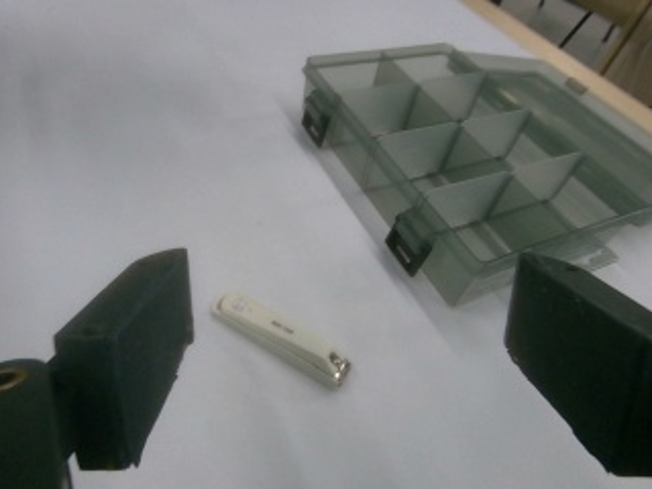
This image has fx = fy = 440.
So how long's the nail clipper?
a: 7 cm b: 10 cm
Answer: a: 7 cm
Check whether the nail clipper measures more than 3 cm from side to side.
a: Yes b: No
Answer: b: No
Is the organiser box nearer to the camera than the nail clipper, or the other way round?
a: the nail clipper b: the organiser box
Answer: a: the nail clipper
